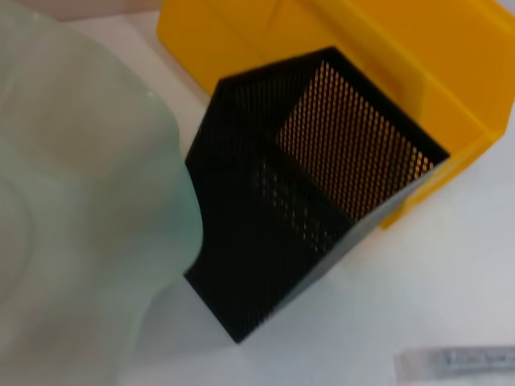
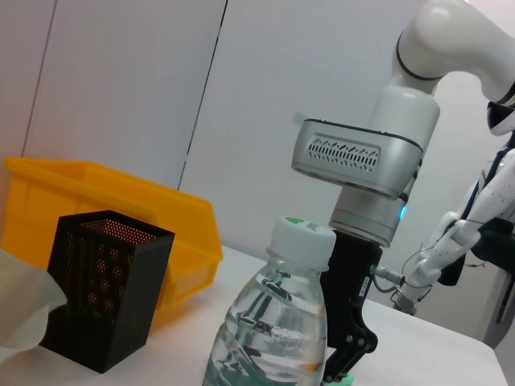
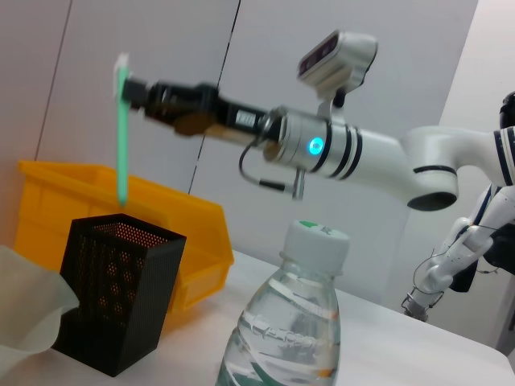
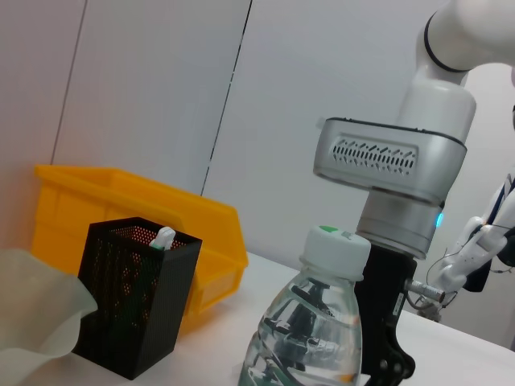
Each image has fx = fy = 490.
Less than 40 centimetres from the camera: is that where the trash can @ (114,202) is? no
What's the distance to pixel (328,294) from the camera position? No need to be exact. about 24 centimetres
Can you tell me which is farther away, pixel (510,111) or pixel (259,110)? pixel (510,111)
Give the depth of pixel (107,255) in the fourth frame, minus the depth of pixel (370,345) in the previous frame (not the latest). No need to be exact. -22 centimetres
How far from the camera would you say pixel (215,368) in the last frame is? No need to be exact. about 45 centimetres
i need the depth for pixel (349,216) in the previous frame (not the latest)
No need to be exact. about 86 centimetres
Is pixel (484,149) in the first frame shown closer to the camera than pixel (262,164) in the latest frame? yes
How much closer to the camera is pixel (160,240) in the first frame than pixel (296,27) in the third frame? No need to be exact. 66 centimetres
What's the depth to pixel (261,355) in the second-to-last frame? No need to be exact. about 23 centimetres
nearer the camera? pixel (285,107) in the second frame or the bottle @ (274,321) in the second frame the bottle @ (274,321) in the second frame
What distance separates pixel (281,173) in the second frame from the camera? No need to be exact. about 88 centimetres
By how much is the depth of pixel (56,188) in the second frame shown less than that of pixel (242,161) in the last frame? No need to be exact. 41 centimetres
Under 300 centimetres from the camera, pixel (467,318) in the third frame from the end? yes
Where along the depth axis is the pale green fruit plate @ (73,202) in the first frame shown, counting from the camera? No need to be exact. about 25 centimetres
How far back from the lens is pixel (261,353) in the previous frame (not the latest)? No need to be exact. about 23 centimetres
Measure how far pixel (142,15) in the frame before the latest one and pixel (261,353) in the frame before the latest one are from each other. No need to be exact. about 55 centimetres
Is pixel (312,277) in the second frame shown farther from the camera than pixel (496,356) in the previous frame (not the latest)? no
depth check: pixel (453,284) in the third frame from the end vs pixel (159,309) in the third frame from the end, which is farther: pixel (453,284) in the third frame from the end
